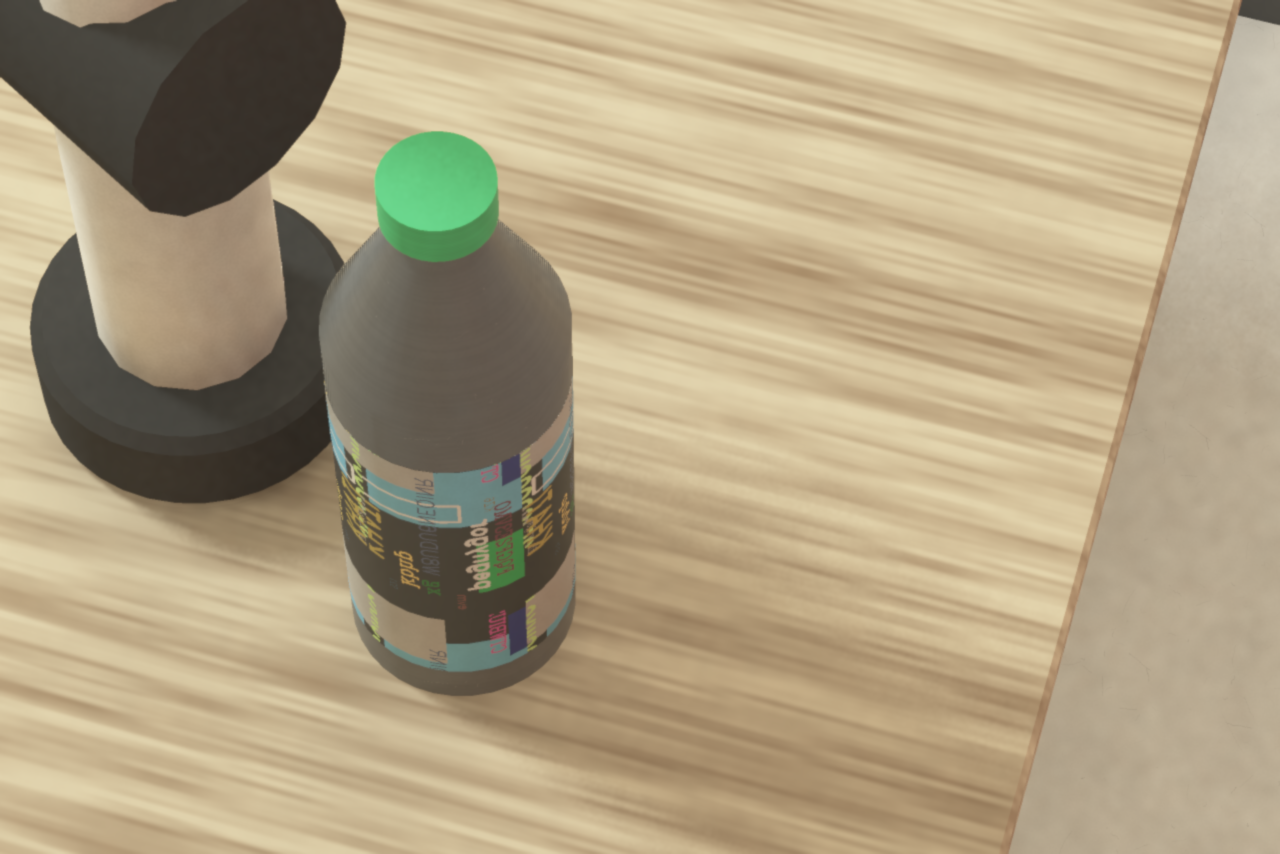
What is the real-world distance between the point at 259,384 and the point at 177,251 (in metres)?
0.072

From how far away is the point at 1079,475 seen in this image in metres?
1.073

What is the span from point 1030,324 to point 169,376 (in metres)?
0.263

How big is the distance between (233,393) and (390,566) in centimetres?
9.6

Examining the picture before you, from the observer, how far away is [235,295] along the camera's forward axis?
1.016 meters

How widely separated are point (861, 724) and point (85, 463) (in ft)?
0.793

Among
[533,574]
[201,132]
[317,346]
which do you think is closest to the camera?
[201,132]

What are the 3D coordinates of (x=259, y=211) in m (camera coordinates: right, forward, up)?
(-0.106, 1.000, 0.060)

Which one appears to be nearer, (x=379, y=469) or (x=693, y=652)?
(x=379, y=469)

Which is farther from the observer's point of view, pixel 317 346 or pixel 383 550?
pixel 317 346

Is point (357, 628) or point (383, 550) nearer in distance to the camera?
point (383, 550)

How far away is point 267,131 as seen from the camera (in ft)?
3.108

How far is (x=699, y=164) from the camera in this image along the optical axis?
1.133 m

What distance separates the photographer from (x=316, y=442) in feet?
3.492

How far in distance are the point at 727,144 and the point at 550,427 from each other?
0.226 meters

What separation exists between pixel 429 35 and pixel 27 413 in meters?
0.185

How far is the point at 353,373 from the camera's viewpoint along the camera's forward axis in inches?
35.92

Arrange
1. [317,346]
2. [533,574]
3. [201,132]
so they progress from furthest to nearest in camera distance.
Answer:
[317,346] → [533,574] → [201,132]

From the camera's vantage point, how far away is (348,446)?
0.941 m

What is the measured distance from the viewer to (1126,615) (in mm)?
1956

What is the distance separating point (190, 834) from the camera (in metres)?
1.009

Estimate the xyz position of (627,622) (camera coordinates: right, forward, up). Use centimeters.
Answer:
(-0.4, 104.6, -5.7)

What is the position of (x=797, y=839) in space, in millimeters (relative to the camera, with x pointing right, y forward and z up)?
(44, 1009, -116)
